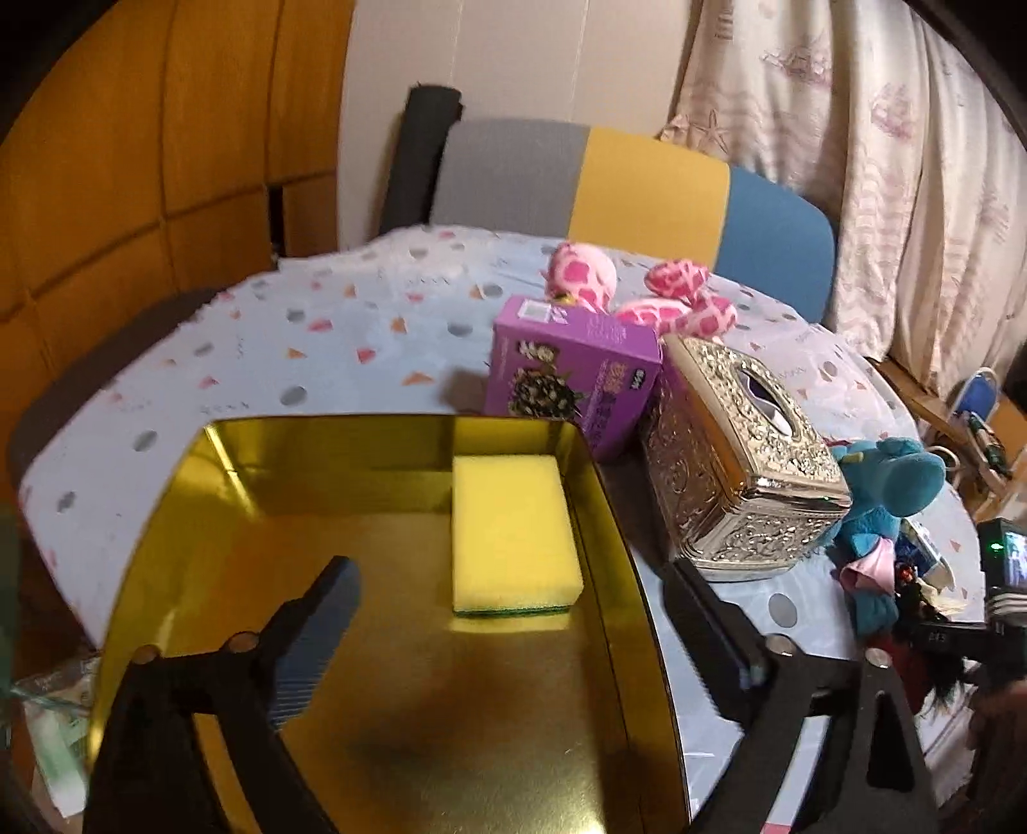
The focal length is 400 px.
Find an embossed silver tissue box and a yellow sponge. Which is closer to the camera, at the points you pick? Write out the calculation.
Embossed silver tissue box: at (739, 462), depth ≈ 18.5 cm
Yellow sponge: at (511, 527), depth ≈ 21.9 cm
Depths: 18.5 < 21.9
Closer: embossed silver tissue box
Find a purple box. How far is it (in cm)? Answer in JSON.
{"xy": [572, 379], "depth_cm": 26.8}
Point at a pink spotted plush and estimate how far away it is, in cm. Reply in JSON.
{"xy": [581, 273], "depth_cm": 33.6}
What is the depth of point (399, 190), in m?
0.945
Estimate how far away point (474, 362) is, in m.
0.399
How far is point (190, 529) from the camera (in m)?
0.199
